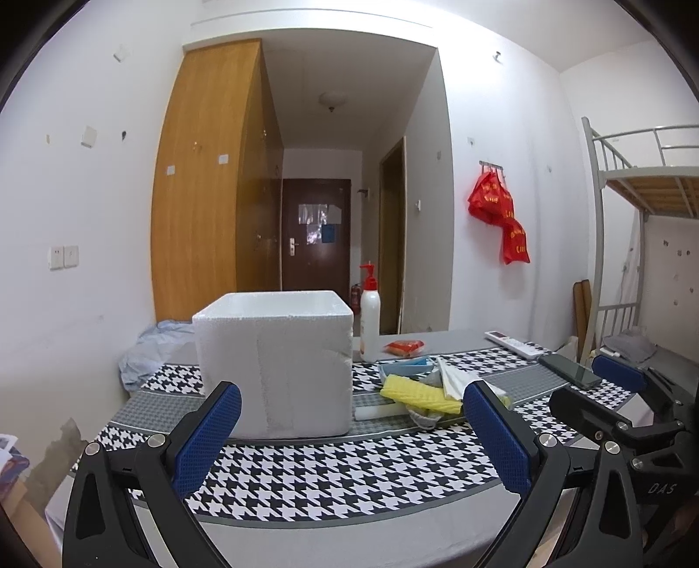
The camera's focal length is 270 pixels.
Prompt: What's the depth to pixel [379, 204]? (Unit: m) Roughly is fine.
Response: 2.97 m

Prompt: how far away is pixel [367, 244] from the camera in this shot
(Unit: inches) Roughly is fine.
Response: 141 in

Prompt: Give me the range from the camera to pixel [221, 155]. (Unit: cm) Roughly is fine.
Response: 126 cm

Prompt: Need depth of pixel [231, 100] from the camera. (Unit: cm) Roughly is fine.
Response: 118 cm

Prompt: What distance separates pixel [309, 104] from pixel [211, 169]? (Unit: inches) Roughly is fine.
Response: 67 in

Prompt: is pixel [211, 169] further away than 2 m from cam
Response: nope

